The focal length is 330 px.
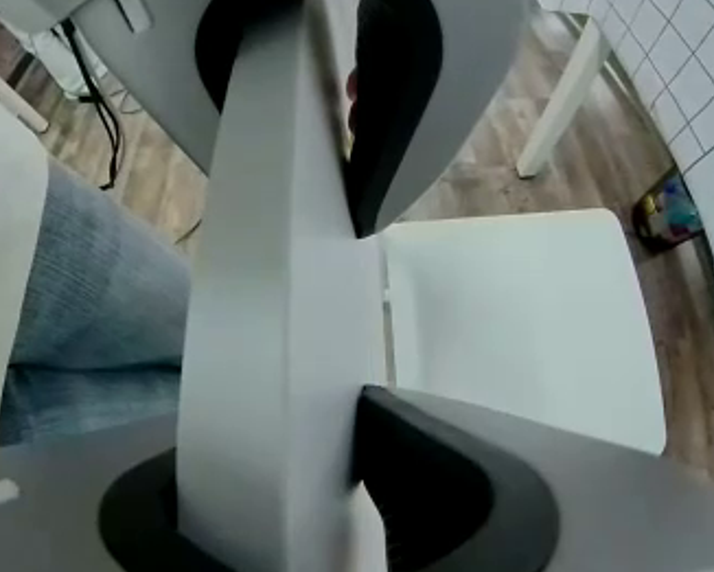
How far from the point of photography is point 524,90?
1.015m

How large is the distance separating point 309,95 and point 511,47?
5.2 cm

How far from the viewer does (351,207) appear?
0.105m

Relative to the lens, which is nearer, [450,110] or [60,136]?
[450,110]

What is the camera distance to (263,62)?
0.071 m

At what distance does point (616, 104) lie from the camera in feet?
3.244

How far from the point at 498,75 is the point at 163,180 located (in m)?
1.240

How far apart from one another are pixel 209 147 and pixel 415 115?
0.056m

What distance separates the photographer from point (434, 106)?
2.83 inches

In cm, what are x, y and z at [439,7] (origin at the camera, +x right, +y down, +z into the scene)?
(1.8, -5.4, 5.0)

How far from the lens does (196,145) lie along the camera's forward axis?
0.256ft

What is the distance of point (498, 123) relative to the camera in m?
0.985

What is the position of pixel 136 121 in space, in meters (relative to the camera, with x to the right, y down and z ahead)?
(-0.938, -0.668, 1.111)

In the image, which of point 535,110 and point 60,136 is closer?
point 535,110

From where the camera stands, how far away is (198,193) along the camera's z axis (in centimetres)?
99.7

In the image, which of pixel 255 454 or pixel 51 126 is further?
pixel 51 126

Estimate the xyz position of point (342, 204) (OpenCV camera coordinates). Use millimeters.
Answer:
(-4, -24, 97)

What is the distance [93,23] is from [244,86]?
0.039 meters

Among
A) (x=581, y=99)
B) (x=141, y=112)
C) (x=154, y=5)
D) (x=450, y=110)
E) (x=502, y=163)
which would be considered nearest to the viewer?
(x=154, y=5)

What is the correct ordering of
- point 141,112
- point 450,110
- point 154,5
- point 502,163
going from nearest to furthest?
point 154,5 < point 450,110 < point 502,163 < point 141,112

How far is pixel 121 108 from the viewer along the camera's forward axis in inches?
44.92

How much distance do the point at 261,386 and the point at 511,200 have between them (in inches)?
40.26

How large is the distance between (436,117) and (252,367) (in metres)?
0.070
